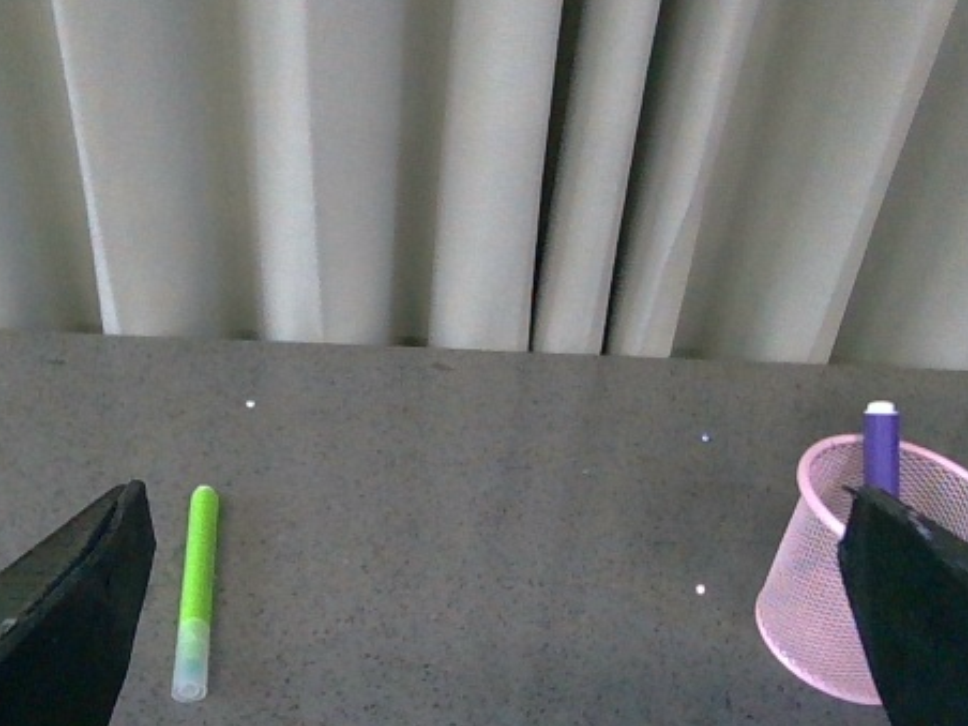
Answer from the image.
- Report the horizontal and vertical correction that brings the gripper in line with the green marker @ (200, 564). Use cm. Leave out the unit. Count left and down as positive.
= +11.9, +25.6
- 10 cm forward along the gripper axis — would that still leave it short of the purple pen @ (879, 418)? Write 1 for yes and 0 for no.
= 1
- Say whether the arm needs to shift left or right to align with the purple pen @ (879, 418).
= right
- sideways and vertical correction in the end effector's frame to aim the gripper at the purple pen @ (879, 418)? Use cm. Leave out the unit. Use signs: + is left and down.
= -21.4, +16.4
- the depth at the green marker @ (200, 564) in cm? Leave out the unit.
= 44.8
